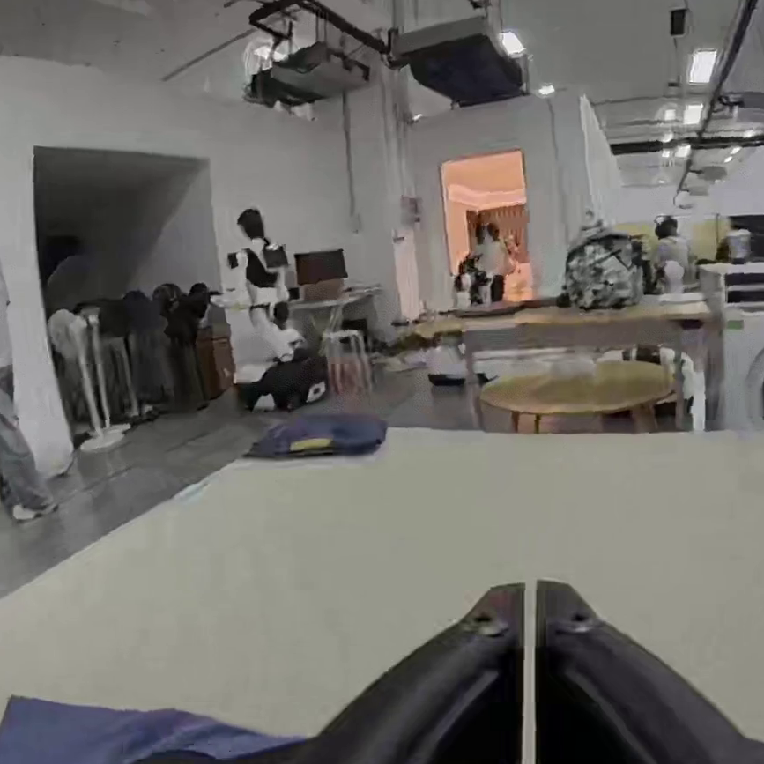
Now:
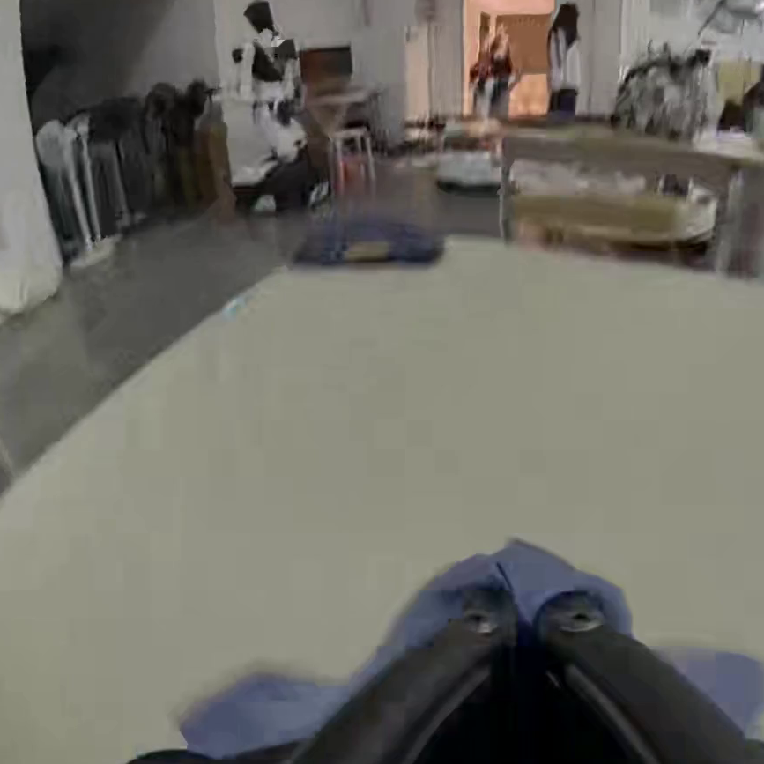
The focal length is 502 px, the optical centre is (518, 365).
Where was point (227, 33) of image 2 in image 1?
[225, 239]
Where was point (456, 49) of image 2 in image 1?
[441, 247]
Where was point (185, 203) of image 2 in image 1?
[192, 399]
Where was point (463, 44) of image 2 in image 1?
[448, 242]
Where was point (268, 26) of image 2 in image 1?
[259, 233]
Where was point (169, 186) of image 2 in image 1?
[177, 382]
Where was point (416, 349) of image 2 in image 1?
[333, 530]
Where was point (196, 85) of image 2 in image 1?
[198, 287]
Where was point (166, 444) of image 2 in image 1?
[110, 599]
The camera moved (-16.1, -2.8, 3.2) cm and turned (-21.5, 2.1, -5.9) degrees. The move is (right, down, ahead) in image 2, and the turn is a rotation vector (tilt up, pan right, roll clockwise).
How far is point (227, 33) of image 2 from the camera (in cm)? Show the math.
Match in image 1: (225, 239)
Lens distortion: too large to triangulate
Estimated depth ≈ 340.4 cm
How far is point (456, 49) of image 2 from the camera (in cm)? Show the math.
Match in image 1: (441, 247)
Lens distortion: too large to triangulate
Estimated depth ≈ 548.3 cm
